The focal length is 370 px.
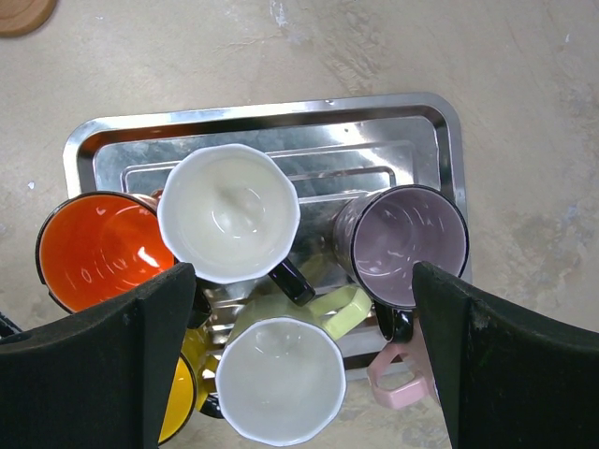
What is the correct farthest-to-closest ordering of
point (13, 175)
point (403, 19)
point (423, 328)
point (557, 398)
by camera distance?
point (403, 19)
point (13, 175)
point (423, 328)
point (557, 398)

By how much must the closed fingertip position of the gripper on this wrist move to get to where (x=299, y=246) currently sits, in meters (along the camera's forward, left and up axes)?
(0.193, 0.005, 0.000)

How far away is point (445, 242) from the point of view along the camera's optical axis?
0.926 feet

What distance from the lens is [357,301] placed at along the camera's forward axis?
0.249 m

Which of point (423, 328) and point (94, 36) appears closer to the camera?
point (423, 328)

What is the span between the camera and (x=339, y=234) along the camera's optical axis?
11.85 inches

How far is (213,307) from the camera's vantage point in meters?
0.336

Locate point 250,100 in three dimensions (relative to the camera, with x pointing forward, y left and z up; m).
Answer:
(0.327, 0.049, 0.115)

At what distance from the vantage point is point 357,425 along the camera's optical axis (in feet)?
1.185

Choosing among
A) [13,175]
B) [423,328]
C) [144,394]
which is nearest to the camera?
[144,394]

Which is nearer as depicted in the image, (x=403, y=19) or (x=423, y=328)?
(x=423, y=328)

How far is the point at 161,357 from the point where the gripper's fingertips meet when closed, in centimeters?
6.1

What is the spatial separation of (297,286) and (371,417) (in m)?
0.203

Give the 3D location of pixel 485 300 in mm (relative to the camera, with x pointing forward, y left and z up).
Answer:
(98, -48, -19)

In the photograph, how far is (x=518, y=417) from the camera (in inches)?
2.99

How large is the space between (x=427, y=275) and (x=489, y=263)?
27.3 cm

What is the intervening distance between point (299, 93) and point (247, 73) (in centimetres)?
4.9

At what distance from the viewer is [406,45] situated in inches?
13.42

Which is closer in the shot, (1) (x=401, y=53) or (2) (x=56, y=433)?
(2) (x=56, y=433)

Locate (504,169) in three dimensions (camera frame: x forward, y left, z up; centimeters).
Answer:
(36.1, -19.7, 5.9)

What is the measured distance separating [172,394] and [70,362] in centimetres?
20.4

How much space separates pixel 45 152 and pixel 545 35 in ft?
1.564

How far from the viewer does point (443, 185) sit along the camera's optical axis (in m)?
0.353

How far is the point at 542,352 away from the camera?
0.068 meters

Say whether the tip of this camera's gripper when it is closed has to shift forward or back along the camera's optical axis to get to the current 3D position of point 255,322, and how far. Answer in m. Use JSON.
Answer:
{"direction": "forward", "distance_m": 0.081}

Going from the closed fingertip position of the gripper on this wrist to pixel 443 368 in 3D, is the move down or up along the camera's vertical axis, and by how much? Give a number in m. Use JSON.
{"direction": "down", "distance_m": 0.029}

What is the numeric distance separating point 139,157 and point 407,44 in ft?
0.869
